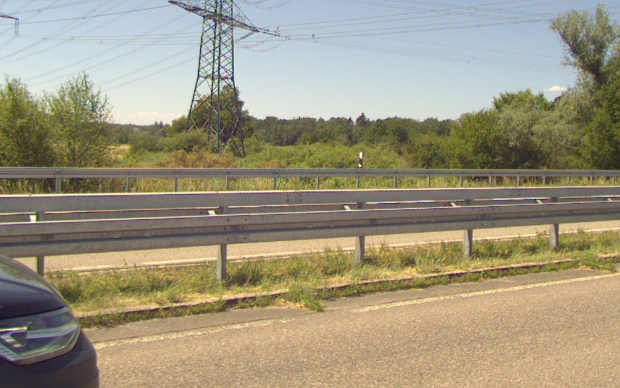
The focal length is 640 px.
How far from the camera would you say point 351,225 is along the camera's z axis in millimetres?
7763

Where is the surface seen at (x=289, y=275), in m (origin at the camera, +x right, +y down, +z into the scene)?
(-0.21, 0.88, 7.29)

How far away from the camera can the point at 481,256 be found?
867 cm

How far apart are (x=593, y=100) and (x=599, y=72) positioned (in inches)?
285

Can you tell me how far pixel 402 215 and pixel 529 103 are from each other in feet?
184

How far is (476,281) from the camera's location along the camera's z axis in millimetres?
7659

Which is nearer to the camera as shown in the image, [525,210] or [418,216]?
[418,216]

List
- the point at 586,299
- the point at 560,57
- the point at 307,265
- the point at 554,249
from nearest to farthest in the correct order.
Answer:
the point at 586,299 < the point at 307,265 < the point at 554,249 < the point at 560,57

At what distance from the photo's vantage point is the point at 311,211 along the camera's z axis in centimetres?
743

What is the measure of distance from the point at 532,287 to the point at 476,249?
90.1 inches

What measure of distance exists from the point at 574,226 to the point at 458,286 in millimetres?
6088

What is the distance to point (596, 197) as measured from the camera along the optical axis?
11863mm

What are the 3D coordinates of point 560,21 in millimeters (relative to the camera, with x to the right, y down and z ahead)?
(23348, -15379, 59992)

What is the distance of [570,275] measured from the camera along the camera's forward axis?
327 inches

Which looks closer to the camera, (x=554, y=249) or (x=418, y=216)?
(x=418, y=216)

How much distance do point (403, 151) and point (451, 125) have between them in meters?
8.34

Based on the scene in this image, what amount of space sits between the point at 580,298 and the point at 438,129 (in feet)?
185

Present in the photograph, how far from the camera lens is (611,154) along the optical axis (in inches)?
2151

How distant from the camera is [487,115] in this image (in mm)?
57889

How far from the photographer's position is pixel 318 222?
7.64m

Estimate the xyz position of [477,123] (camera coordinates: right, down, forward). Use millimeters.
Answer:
(15089, -6050, 57753)

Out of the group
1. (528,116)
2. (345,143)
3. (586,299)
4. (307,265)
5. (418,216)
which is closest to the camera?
(586,299)

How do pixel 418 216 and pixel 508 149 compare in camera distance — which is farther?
pixel 508 149
